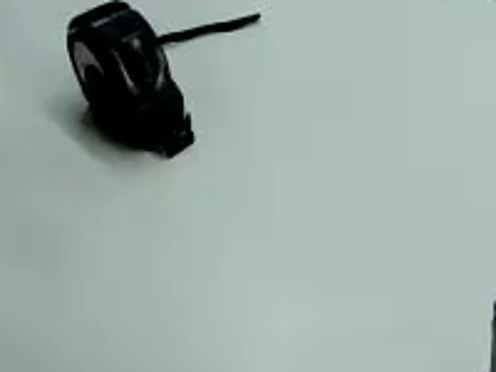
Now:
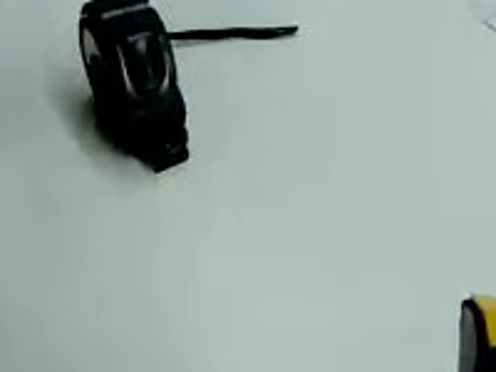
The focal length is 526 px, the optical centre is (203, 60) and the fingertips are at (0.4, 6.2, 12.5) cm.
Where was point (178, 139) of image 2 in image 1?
[182, 125]
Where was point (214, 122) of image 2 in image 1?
[208, 107]
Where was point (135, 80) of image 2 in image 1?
[135, 77]
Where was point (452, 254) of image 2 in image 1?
[450, 201]
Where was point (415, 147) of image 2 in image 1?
[394, 93]
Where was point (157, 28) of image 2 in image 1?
[144, 27]
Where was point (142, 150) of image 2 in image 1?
[149, 141]
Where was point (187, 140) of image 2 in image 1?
[190, 124]
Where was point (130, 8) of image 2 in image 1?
[116, 15]
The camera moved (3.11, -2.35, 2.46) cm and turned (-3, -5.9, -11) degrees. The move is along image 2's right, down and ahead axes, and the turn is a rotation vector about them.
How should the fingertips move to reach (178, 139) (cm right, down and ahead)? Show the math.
Match in image 1: (182, 125)
Lens distortion: small
With the camera's turn undone = (182, 125) rotated by (3, 5.9, 11) degrees = (227, 97)
Shift in x = 227 − 178 = 49 px
Pixels from centre = 227 − 203 = 24 px
Depth = (focal length × move right − pixels from centre × move ahead) / shift = (526 × 3.11 − 24 × 2.46) / 49 = (1635.86 − 59.04) / 49 = 1576.82 / 49 = 32.2 cm
Right of the camera = (x − centre x) × depth / focal length = (178 − 203) × 32.2 / 526 = -1.5 cm
Down from the camera = (y − centre y) × depth / focal length = (139 − 60) × 32.2 / 526 = 4.8 cm
Offset = (right, down, depth) − fingertips = (-1.5, 4.8, 32.2) − (0.4, 6.2, 12.5) = (-1.9, -1.4, 19.7) cm
Between the fingers? no
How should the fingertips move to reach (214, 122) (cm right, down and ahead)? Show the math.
Match in image 1: (208, 107)
Lens distortion: small
With the camera's turn undone = (208, 107) rotated by (3, 5.9, 11) degrees = (256, 85)
Shift in x = 256 − 214 = 42 px
Pixels from centre = 256 − 203 = 53 px
Depth = (focal length × move right − pixels from centre × move ahead) / shift = (526 × 3.11 − 53 × 2.46) / 42 = (1635.86 − 130.38) / 42 = 1505.48 / 42 = 35.8 cm
Right of the camera = (x − centre x) × depth / focal length = (214 − 203) × 35.8 / 526 = 0.7 cm
Down from the camera = (y − centre y) × depth / focal length = (122 − 60) × 35.8 / 526 = 4.2 cm
Offset = (right, down, depth) − fingertips = (0.7, 4.2, 35.8) − (0.4, 6.2, 12.5) = (0.3, -2.0, 23.3) cm
Between the fingers? no
